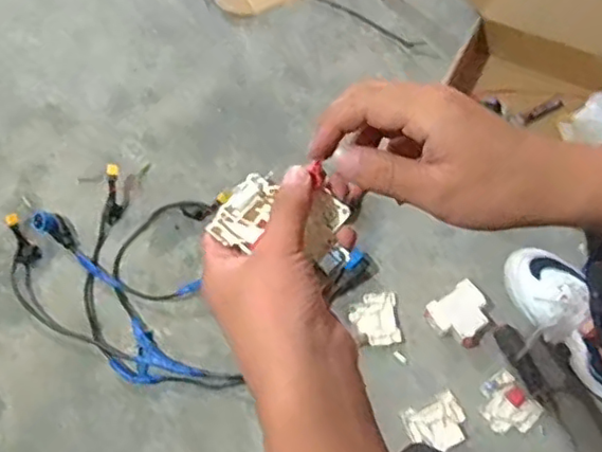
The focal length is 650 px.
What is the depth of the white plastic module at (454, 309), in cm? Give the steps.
Edges: (434, 299), (476, 345)
True size ≈ 8.7 cm
Size in pixels = √((476 - 434)² + (345 - 299)²) = 62 px
Depth = focal length × true size / size in pixels = 650 × 8.7 / 62 = 91.2 cm
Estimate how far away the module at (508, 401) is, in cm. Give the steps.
Edges: (484, 382), (528, 430)
True size ≈ 8.8 cm
Size in pixels = √((528 - 484)² + (430 - 382)²) = 65 px
Depth = focal length × true size / size in pixels = 650 × 8.8 / 65 = 88.0 cm
